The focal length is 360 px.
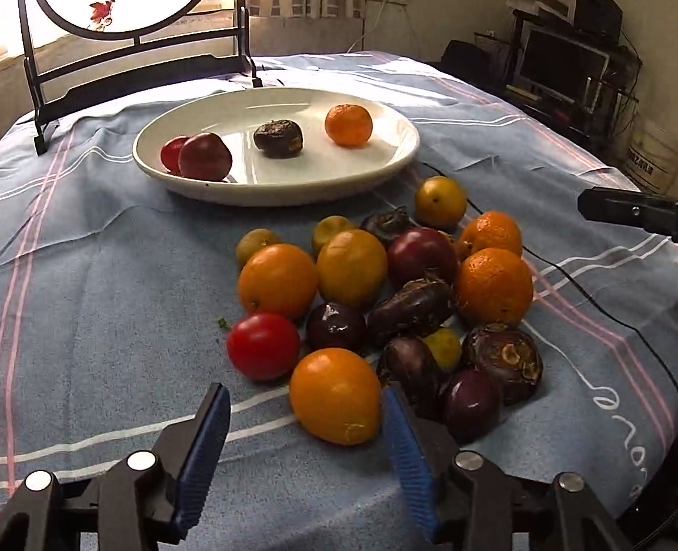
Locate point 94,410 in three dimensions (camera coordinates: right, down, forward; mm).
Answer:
(-111, 60, 129)

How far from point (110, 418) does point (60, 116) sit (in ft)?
1.721

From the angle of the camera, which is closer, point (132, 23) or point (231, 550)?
point (231, 550)

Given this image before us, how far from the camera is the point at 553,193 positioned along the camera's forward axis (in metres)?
0.318

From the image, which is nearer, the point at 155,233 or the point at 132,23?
the point at 155,233

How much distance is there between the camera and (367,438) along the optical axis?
125 mm

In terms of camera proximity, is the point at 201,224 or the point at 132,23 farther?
the point at 132,23

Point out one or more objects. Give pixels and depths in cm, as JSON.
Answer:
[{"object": "small red tomato", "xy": [171, 153], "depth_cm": 26.3}, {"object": "dark red plum", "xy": [206, 156], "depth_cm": 24.2}, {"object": "white plate", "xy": [284, 192], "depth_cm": 21.8}, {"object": "dark wrinkled fruit", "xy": [279, 138], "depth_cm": 29.4}, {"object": "mandarin", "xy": [347, 124], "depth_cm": 31.6}]

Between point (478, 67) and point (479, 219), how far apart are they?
1.361 metres

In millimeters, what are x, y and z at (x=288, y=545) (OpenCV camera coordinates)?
(-14, 82, 87)

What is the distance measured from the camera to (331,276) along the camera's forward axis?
0.172 m

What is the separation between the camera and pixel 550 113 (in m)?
0.990

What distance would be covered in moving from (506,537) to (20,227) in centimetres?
36.6

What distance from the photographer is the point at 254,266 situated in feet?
0.535

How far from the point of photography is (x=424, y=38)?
1315 millimetres

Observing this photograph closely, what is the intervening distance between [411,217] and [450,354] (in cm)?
13.7

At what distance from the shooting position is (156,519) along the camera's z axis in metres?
0.053

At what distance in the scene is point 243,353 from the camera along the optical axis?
0.139 metres
